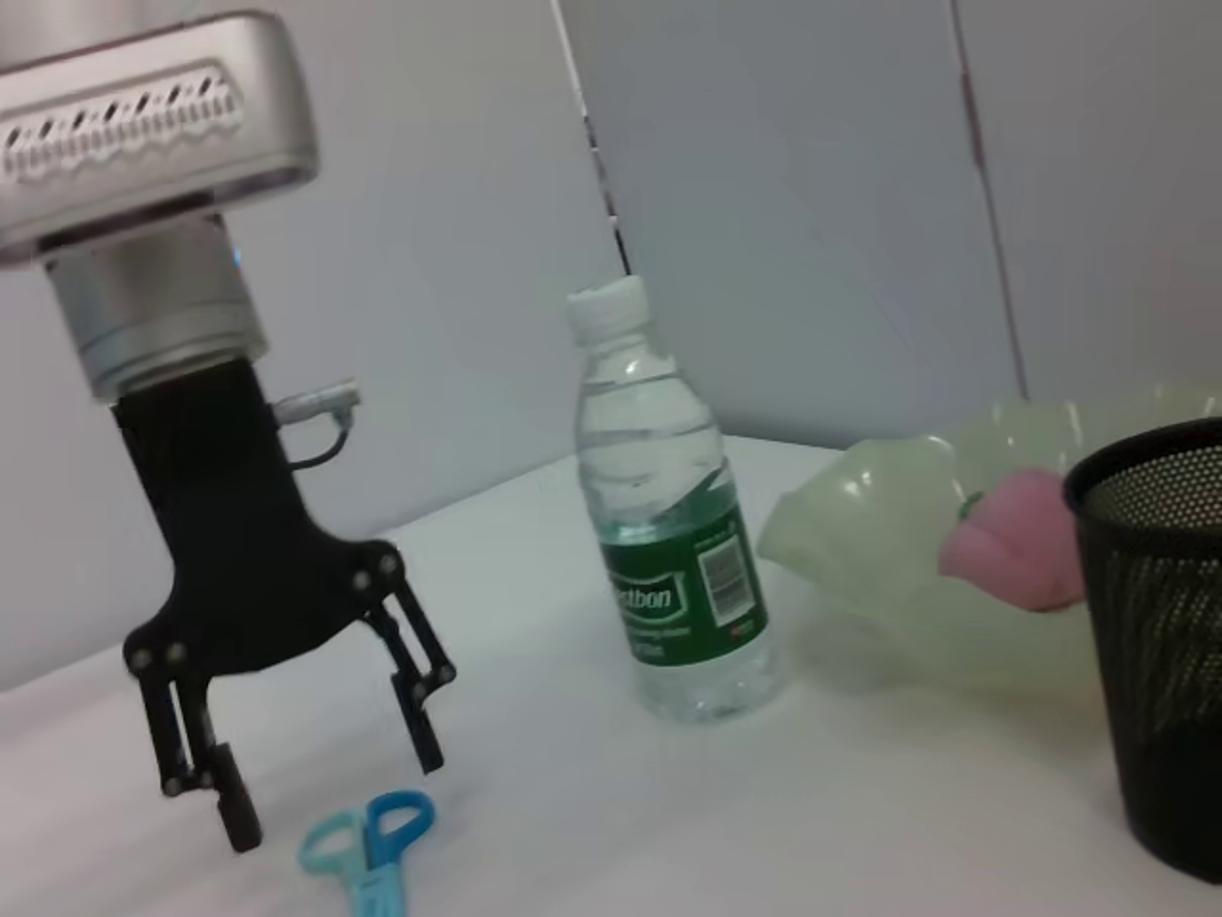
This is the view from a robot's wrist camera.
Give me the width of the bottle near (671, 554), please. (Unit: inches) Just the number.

2.3

